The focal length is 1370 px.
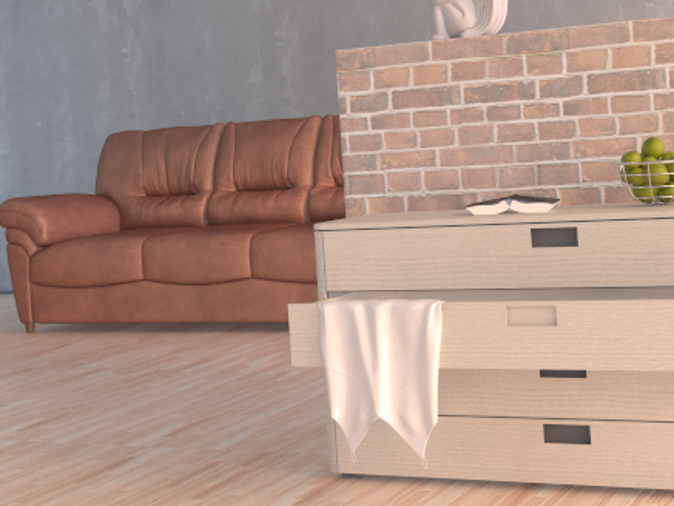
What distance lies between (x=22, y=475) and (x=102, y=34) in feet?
16.9

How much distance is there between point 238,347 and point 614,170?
8.41ft

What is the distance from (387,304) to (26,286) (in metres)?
3.92

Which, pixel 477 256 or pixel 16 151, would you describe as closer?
pixel 477 256

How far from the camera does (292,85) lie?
7.79 meters

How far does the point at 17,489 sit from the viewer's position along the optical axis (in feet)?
11.2

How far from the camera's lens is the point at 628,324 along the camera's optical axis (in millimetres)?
2768

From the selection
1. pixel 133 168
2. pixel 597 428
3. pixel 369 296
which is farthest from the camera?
pixel 133 168

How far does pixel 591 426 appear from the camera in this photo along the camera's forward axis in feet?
9.96

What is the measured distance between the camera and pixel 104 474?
11.5 feet

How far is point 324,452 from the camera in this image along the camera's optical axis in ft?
11.9

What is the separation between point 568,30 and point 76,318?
142 inches

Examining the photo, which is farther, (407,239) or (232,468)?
(232,468)

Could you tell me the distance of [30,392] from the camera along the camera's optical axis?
4848 mm

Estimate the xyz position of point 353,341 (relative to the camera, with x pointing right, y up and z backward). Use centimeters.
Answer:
(4, -19, -301)

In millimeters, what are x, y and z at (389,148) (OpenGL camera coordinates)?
(140, 279, -3657)

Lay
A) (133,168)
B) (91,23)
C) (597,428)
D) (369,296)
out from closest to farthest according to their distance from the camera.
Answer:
1. (597,428)
2. (369,296)
3. (133,168)
4. (91,23)

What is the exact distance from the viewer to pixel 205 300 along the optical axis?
20.1 feet

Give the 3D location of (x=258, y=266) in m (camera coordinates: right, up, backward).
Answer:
(-0.35, -0.06, -6.01)

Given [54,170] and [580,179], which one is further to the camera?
[54,170]

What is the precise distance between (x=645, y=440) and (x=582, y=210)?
1.73ft

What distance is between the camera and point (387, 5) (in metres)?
7.51

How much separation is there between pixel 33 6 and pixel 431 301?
6158mm
